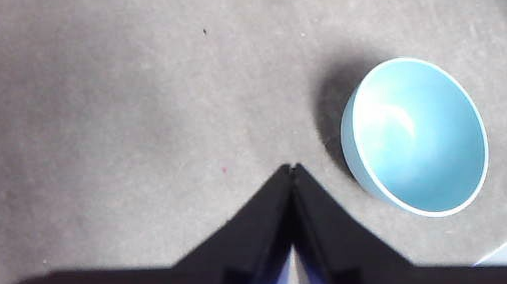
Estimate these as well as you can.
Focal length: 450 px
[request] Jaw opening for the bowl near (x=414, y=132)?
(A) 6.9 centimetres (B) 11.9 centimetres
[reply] (B)
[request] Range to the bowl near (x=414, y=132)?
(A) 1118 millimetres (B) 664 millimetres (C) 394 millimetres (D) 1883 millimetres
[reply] (C)
